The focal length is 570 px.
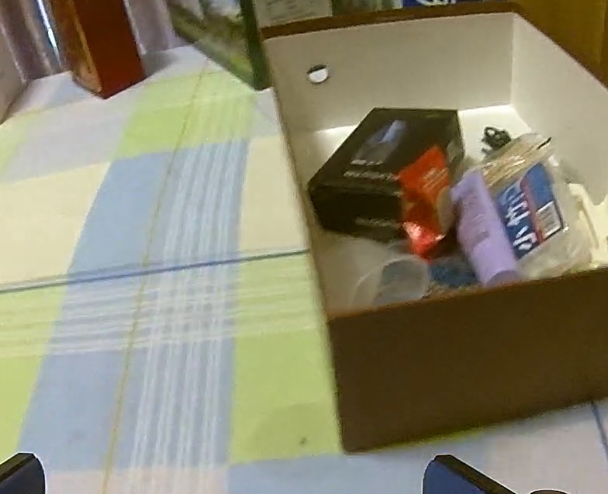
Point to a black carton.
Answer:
(382,171)

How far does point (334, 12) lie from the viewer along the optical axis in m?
0.624

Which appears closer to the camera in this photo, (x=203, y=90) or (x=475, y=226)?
(x=475, y=226)

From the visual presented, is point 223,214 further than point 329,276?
Yes

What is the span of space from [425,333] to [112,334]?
244mm

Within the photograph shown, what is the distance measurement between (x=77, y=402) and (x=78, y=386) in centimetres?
1.4

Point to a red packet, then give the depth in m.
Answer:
[426, 202], 0.364 m

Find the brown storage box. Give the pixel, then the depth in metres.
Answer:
(506,372), 0.274 metres

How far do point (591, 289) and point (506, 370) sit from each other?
61 mm

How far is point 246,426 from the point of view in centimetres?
32.9

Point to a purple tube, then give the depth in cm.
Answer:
[483, 226], 37.1 cm

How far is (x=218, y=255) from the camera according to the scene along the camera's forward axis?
445mm

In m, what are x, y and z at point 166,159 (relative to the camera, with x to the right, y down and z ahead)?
(-0.133, -0.088, 0.558)

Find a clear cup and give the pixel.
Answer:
(391, 280)

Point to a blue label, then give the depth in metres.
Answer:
(531, 211), 0.375 metres

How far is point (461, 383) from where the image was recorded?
10.80 inches

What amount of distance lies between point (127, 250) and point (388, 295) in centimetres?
22.2

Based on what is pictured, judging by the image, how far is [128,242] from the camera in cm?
47.1

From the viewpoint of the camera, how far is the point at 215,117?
23.81 inches

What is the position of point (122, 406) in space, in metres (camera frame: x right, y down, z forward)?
(-0.115, 0.101, 0.349)

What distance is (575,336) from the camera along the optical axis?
0.262m

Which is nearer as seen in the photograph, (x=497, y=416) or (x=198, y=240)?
(x=497, y=416)

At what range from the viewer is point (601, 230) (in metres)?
0.379
